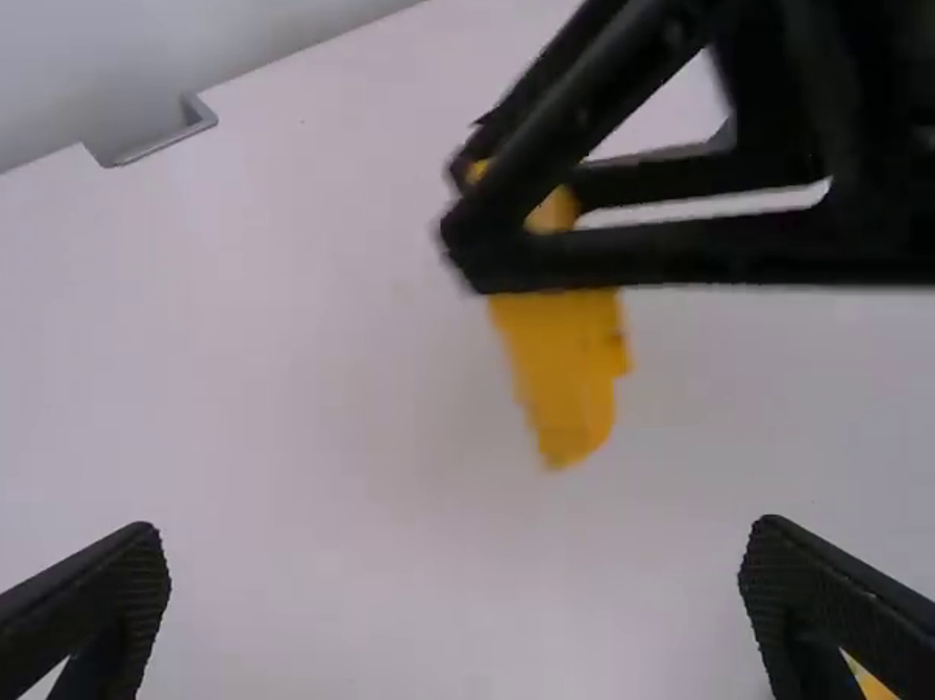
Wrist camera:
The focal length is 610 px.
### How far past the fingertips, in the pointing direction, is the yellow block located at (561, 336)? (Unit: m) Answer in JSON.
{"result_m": 0.043}

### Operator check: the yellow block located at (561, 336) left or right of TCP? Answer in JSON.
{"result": "right"}

